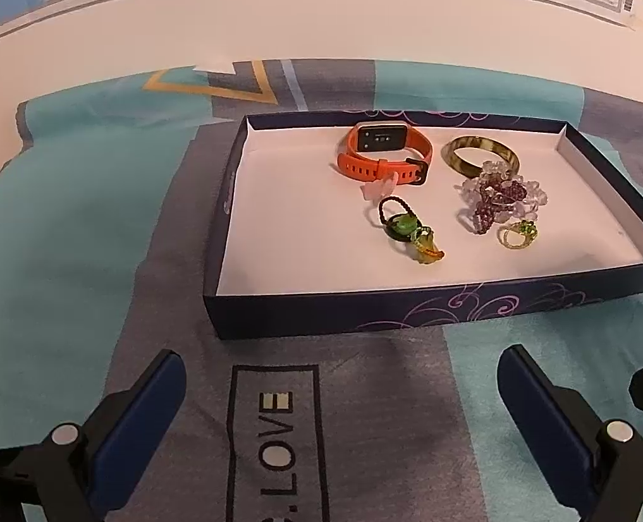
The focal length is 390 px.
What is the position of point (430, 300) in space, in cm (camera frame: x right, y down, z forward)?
(4.9, 1.8, 16.9)

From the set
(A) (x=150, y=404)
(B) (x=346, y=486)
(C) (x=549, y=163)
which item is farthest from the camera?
(C) (x=549, y=163)

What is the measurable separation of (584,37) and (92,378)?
21.16 inches

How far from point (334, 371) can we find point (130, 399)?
105 millimetres

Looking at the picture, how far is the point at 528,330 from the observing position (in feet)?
0.59

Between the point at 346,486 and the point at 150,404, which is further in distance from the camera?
the point at 346,486

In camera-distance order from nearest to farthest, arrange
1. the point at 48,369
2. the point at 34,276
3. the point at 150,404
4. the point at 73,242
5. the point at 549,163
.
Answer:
the point at 150,404, the point at 48,369, the point at 34,276, the point at 73,242, the point at 549,163

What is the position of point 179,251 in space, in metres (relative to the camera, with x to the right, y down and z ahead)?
(-0.086, -0.005, 0.224)

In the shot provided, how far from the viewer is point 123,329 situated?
0.18 m

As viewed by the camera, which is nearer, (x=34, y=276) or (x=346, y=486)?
(x=346, y=486)

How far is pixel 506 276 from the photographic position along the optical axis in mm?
207

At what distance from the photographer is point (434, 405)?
0.16 meters

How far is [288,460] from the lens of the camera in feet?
0.46

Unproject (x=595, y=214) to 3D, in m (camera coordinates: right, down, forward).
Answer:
(0.214, -0.034, 0.248)

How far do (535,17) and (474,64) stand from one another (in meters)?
0.09

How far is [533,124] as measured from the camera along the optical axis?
0.30 m

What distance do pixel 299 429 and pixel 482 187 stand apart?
7.59 inches

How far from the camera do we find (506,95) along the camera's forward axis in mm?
354

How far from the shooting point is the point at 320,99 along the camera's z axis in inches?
14.49

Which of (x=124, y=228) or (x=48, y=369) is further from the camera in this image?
(x=124, y=228)

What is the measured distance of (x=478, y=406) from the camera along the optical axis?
0.510ft

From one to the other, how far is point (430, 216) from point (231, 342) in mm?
146

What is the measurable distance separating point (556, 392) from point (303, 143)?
26.5cm
